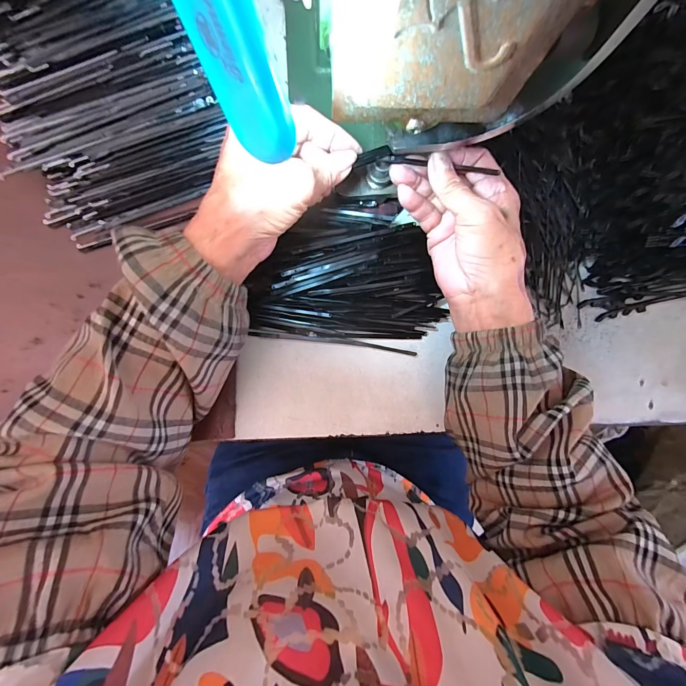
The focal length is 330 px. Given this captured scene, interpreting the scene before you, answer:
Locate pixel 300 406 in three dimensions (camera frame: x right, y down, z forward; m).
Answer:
(-0.040, 0.059, 0.304)

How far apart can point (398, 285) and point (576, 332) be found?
0.618ft

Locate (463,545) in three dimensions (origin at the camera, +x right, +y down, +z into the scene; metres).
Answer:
(0.099, 0.167, 0.270)

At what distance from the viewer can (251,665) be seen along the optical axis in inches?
6.45

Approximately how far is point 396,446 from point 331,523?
0.537 ft

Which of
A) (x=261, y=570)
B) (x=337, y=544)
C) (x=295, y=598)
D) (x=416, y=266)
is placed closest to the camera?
(x=295, y=598)

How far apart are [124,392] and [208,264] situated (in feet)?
0.301

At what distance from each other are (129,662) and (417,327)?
0.951ft

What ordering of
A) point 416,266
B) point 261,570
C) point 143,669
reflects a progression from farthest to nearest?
point 416,266
point 261,570
point 143,669

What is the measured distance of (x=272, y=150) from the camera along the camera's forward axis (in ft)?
0.404

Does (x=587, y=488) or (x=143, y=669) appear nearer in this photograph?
(x=143, y=669)

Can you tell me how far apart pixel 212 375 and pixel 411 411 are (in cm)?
18.2

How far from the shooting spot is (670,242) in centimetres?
28.6

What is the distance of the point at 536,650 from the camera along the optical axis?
0.635ft

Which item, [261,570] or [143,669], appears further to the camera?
[261,570]

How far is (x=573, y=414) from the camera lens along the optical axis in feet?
0.789

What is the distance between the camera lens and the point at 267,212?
0.198m

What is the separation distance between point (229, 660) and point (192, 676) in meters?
0.017

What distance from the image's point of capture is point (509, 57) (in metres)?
0.132

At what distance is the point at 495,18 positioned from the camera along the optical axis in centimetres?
11.8

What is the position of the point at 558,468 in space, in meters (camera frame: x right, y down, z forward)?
(0.154, 0.090, 0.234)

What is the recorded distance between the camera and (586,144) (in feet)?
1.021
